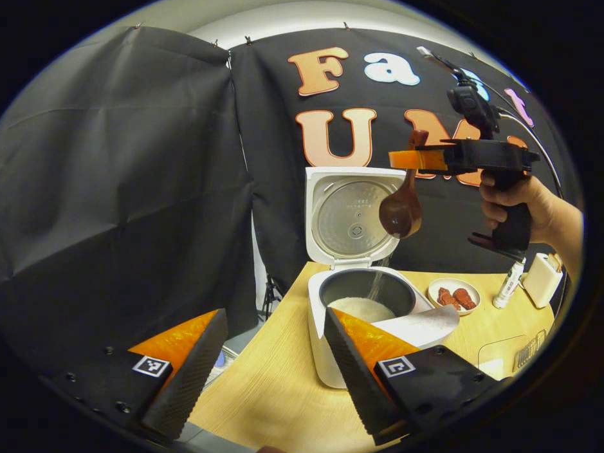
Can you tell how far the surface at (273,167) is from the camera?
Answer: ~920 mm
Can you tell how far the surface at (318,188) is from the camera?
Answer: ~403 mm
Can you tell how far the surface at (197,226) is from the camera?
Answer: ~678 mm
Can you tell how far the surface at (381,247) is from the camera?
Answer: ~489 mm
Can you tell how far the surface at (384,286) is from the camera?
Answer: ~463 mm
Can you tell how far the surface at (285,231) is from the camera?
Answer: ~1028 mm
